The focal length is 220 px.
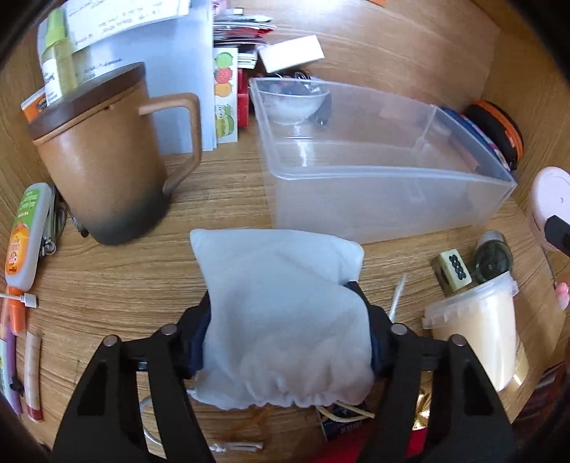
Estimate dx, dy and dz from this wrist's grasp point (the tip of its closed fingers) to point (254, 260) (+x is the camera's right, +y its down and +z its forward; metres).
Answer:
(-0.014, -0.021, -0.028)

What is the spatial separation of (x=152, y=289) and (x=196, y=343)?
0.071 m

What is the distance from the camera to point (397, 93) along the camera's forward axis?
0.304 m

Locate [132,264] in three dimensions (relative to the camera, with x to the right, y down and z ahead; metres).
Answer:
(-0.110, 0.024, 0.129)

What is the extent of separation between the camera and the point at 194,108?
0.342 ft

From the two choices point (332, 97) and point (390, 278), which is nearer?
point (390, 278)

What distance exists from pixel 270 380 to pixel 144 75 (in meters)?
0.173

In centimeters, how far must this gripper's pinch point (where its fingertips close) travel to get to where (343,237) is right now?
5.2

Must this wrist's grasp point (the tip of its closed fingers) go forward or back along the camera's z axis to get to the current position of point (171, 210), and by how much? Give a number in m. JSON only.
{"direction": "forward", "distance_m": 0.031}

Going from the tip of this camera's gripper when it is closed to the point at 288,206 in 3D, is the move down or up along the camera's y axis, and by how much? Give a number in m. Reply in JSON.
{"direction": "up", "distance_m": 0.046}

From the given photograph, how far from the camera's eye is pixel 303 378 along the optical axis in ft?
0.229

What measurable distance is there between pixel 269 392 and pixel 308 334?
2.9 cm

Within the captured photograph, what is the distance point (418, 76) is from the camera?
272mm

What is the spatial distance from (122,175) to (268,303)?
0.110 m

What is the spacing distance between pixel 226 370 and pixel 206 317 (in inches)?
0.97

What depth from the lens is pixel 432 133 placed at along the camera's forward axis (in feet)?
0.791

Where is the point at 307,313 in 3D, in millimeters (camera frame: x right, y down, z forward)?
(9, 35, 86)

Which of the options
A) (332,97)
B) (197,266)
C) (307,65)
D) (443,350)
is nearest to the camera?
(443,350)

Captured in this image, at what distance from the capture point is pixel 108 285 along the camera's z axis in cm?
11.5

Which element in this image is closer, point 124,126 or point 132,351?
point 132,351

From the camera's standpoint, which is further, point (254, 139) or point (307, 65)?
point (307, 65)

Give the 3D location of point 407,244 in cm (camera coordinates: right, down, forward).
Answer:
(10.2, 1.2, 16.4)

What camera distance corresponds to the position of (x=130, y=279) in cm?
12.2

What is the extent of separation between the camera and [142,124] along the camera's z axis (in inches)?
3.86

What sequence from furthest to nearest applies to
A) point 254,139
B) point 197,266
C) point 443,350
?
1. point 254,139
2. point 197,266
3. point 443,350

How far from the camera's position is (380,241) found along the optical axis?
0.163 metres

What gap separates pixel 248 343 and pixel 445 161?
1.025 feet
